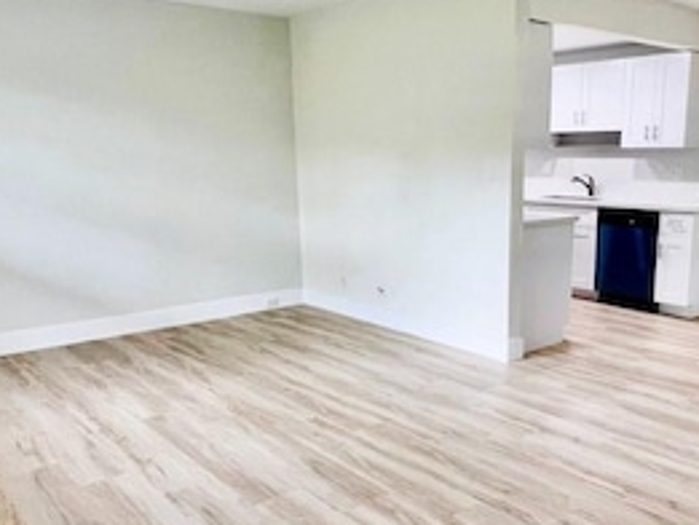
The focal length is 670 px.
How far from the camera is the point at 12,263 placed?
5018 mm

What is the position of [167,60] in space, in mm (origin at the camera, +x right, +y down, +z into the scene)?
(-1295, -1479, 5497)

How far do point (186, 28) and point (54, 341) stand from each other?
2.55 m

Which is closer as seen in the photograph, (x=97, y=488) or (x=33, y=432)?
(x=97, y=488)

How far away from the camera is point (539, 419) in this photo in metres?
3.36

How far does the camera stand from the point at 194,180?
5708mm

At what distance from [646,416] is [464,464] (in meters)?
1.14

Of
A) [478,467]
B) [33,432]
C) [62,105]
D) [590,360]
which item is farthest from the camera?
[62,105]

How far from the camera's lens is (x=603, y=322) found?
17.2ft

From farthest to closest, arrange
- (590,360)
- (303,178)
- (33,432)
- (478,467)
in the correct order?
(303,178) → (590,360) → (33,432) → (478,467)

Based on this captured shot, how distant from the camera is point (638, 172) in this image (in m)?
6.24

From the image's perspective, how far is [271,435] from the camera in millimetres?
3380

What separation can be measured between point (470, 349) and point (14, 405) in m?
2.77

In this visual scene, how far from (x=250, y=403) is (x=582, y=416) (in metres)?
1.85

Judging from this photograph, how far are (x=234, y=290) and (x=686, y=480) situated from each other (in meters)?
4.23

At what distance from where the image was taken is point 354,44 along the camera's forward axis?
538cm

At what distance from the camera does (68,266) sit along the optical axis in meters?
5.23

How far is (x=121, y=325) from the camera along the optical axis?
550cm

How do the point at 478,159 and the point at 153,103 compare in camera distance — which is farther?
the point at 153,103

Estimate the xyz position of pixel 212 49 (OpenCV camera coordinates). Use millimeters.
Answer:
(-999, -1635, 5701)

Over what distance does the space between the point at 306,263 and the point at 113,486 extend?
141 inches

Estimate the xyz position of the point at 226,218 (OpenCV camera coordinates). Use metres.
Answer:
(-0.96, -0.33, 5.91)

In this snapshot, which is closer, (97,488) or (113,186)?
(97,488)
